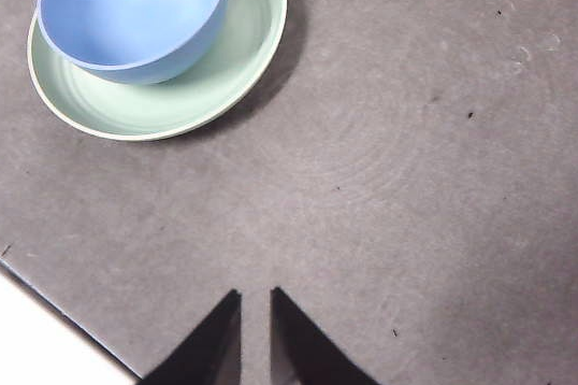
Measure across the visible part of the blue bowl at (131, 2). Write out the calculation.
True span ≈ 13.1 cm
Edge pixels: (38, 8), (225, 8)
Apparent span = 225 - 38 = 187 px
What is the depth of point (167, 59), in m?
0.312
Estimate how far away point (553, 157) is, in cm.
30.0
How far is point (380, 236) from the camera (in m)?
0.302
